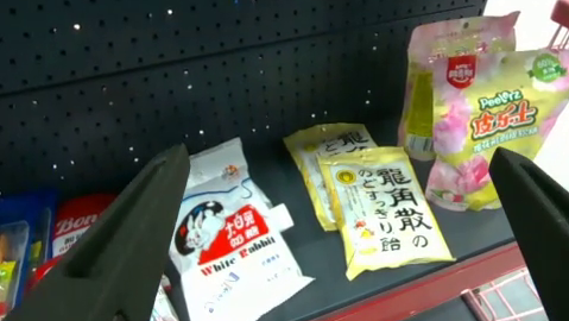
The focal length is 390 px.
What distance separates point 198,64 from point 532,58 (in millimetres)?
397

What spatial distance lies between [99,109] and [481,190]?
49.0 centimetres

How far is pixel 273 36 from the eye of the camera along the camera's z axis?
1.685 ft

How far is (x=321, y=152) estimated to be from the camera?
1.884 feet

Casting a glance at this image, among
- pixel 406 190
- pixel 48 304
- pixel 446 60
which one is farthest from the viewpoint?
pixel 406 190

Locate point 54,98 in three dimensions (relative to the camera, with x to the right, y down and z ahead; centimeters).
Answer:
(-26.4, -7.1, 47.3)

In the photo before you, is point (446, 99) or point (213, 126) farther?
point (213, 126)

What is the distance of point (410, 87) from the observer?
50.1cm

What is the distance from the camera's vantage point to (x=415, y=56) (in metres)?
0.472

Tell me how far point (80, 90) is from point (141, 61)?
0.080 meters

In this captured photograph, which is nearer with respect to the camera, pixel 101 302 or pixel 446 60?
pixel 101 302

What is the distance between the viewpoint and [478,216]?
0.501 meters

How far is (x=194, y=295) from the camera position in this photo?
1.370ft

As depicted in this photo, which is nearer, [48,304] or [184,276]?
[48,304]

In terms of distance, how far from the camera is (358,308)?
43.2cm

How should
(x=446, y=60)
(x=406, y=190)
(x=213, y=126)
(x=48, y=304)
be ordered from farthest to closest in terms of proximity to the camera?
(x=213, y=126) > (x=406, y=190) > (x=446, y=60) > (x=48, y=304)

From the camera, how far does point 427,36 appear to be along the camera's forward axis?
0.468 meters

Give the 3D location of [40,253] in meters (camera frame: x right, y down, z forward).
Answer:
(-0.283, 0.109, 0.473)

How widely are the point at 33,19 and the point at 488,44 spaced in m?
0.529

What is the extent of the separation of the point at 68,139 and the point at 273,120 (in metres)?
0.270

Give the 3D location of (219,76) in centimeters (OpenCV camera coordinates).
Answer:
(-8.4, -10.9, 52.3)

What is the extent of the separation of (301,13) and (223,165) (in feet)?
0.719

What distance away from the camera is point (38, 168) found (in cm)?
52.0
